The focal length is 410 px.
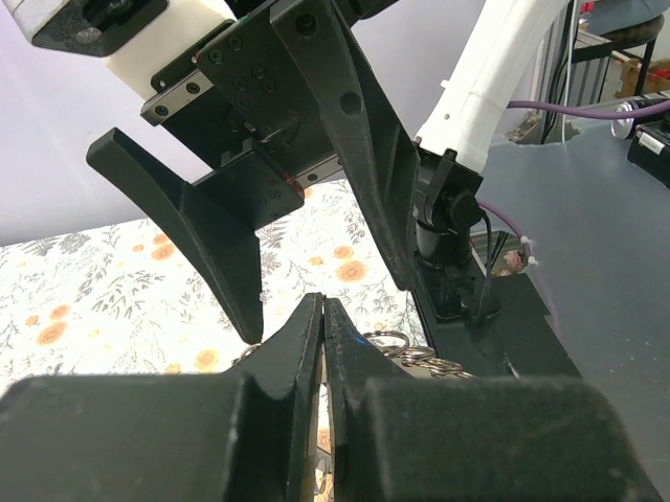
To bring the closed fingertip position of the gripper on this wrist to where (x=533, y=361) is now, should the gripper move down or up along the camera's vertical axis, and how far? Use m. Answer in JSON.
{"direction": "down", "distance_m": 0.084}

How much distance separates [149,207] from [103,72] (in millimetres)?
533

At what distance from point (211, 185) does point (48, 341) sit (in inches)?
17.84

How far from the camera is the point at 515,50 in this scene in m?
0.373

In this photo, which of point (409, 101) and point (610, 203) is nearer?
point (610, 203)

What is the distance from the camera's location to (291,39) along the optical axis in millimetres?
149

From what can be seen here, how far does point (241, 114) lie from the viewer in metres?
0.190

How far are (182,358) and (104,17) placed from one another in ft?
1.267

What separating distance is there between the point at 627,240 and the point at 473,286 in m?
0.203

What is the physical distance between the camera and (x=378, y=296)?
486mm

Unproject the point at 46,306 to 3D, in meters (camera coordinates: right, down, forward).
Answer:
(-0.401, 0.075, 0.582)

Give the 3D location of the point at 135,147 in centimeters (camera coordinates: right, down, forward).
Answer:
(-8.8, -4.9, 18.8)

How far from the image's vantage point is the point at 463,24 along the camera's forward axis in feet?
1.985

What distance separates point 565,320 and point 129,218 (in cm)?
71.0

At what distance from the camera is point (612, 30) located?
1.218 metres

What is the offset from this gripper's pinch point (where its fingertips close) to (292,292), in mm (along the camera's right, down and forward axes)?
(-41, 29, 367)

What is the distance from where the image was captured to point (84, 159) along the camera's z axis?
2.241 ft

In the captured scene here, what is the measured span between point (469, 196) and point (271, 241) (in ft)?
0.986

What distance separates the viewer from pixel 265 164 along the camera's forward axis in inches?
8.49

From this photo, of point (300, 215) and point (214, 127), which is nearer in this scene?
point (214, 127)

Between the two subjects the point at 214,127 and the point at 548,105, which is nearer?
the point at 214,127

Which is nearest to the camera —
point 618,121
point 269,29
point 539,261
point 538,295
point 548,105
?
point 269,29

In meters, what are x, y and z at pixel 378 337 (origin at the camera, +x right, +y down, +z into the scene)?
(0.055, 0.088, 0.439)

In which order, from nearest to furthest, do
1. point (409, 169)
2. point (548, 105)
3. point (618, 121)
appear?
point (409, 169), point (548, 105), point (618, 121)

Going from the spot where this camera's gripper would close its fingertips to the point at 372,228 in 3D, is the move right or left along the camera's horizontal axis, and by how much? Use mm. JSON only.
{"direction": "right", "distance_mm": 20}

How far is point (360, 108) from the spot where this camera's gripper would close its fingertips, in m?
0.079

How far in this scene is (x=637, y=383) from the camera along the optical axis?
35.5 centimetres
